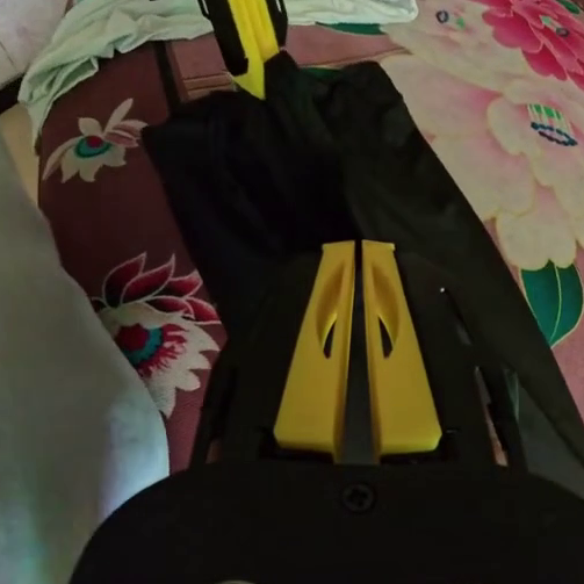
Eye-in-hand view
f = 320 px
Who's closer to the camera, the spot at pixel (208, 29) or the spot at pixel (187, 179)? Going with the spot at pixel (187, 179).
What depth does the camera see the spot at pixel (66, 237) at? Looks like 40.9 cm.
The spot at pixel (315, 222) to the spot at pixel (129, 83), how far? About 45.0 cm, straight-line.
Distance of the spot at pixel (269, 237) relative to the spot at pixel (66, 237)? Approximately 29.8 cm.
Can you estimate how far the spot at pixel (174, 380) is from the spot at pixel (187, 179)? Around 25.7 cm.
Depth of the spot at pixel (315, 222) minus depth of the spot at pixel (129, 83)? -8.3 cm, approximately.
